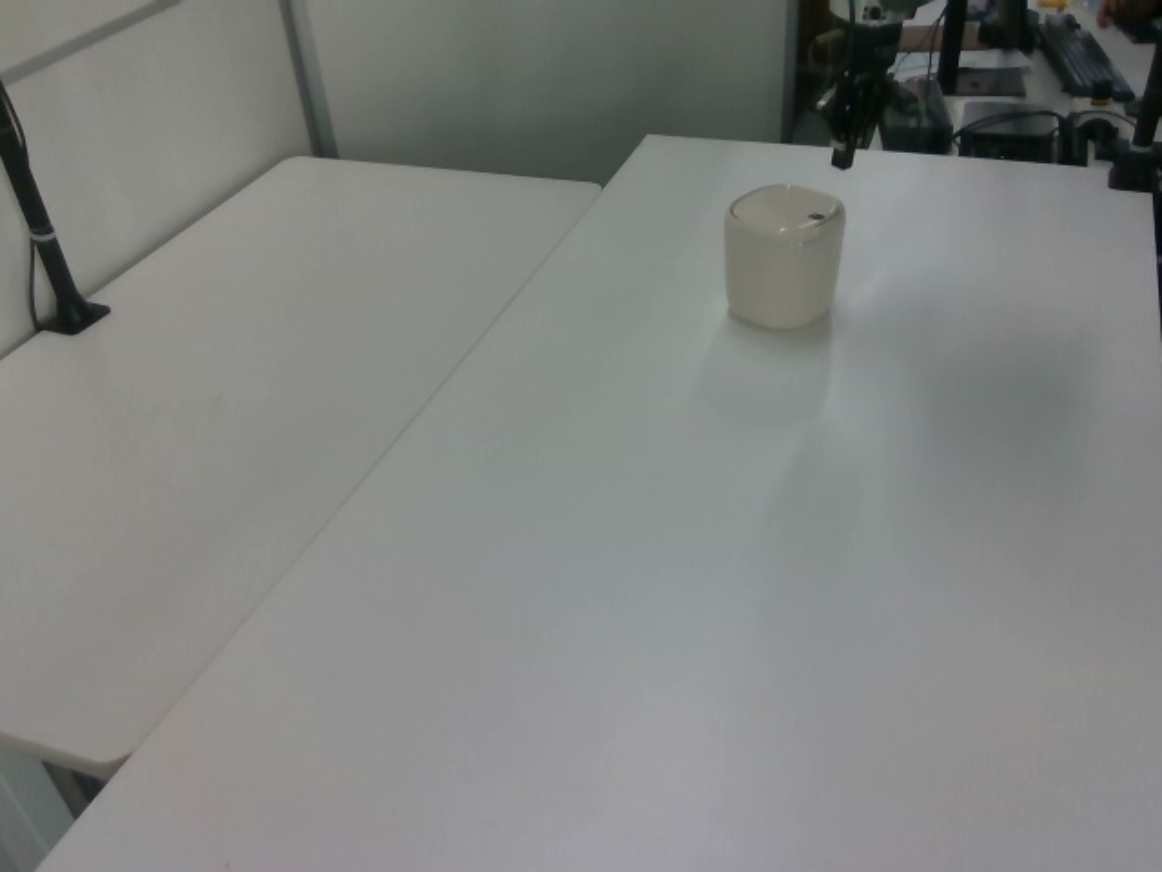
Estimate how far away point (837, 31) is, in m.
1.20
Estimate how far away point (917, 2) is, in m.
1.03
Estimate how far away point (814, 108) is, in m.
1.24
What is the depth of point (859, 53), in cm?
119.4
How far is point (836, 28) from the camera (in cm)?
120.4
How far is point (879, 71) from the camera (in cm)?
120.7
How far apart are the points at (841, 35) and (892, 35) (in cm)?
5.3
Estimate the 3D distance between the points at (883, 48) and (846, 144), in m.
0.13
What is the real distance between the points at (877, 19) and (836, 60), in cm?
6.8
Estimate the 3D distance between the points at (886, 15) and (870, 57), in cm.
4.8
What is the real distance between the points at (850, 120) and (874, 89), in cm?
4.1
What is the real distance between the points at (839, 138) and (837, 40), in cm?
11.0
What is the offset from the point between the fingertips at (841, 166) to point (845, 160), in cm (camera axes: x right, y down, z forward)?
0.1, -0.3, -1.6
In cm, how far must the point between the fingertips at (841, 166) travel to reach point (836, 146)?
3.1
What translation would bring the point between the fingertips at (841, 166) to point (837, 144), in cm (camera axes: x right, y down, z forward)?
-1.0, -1.9, -2.5
